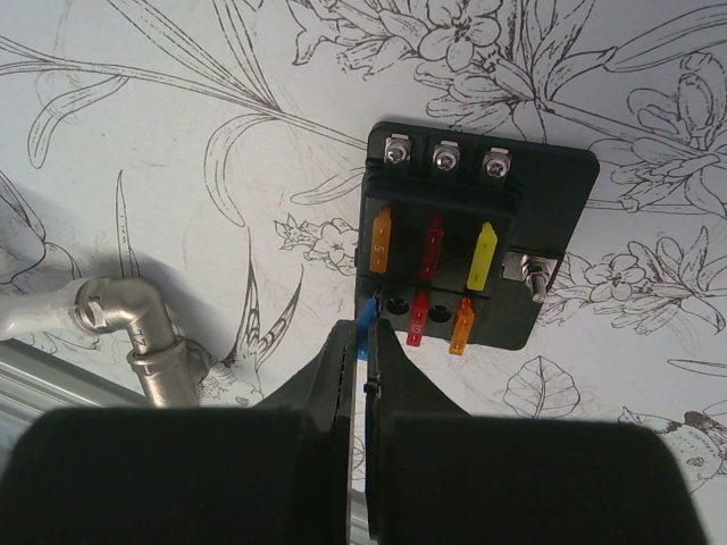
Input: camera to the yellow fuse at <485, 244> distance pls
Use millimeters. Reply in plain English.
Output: The z-distance from the camera to the yellow fuse at <485, 244> is 132 mm.
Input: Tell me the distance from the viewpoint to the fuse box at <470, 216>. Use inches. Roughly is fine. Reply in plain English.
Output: In camera coordinates, the fuse box at <470, 216> has a depth of 5 in.
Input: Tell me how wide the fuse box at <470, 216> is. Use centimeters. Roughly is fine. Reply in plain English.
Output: A gripper closing on the fuse box at <470, 216> needs an opening of about 7 cm.
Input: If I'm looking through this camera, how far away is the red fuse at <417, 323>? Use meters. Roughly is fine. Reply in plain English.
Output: From where the picture was taken, the red fuse at <417, 323> is about 0.15 m away.
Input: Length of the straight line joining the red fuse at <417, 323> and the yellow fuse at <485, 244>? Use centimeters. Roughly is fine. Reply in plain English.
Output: The straight-line distance between the red fuse at <417, 323> and the yellow fuse at <485, 244> is 4 cm.
